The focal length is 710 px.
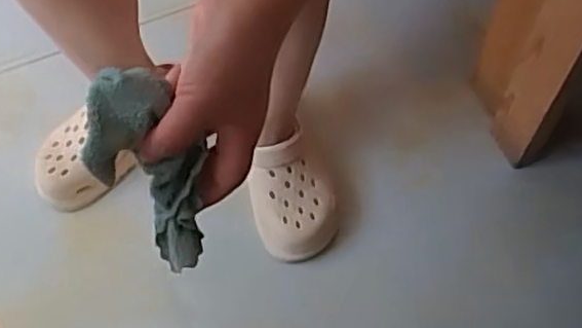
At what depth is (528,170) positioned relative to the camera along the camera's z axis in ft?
3.248

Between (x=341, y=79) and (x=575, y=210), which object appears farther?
(x=341, y=79)

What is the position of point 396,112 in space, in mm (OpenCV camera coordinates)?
(165, -80, 1105)

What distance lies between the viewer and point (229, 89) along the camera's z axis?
1.382 feet

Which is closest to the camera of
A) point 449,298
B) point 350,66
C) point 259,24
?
point 259,24

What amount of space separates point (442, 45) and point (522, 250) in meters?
0.330

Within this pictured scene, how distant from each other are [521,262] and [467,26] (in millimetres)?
357

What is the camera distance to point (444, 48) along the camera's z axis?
42.40 inches

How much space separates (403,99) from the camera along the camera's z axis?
43.44 inches

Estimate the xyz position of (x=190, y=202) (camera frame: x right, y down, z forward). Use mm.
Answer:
(-65, 24, 454)

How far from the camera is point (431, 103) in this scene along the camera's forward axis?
1077 millimetres

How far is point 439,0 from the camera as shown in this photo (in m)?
1.088

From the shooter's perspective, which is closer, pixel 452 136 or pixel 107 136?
pixel 107 136

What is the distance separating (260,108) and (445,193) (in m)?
0.660

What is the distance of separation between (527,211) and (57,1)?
2.184 feet

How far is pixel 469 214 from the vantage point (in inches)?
40.34

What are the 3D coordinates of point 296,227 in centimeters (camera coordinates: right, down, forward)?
(0.6, 7.9, 88.1)

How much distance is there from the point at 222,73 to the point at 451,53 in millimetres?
725

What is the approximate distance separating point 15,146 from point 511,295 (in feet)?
2.424

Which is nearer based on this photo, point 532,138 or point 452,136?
point 532,138

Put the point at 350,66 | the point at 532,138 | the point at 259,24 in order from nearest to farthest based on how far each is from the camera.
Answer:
the point at 259,24 → the point at 532,138 → the point at 350,66

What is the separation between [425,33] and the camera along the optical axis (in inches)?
43.37

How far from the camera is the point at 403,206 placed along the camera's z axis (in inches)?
42.05
